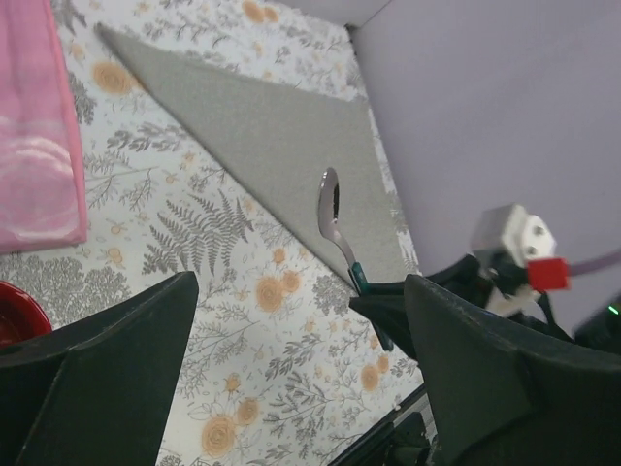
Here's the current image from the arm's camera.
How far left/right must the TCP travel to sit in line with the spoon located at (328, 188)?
right: 2.2 cm
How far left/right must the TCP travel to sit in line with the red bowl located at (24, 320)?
left: 19.5 cm
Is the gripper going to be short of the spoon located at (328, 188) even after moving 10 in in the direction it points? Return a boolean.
false
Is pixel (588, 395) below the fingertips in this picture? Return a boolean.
true
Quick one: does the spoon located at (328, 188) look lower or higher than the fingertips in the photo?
higher
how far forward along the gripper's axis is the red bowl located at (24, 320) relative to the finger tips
approx. 4.1 cm
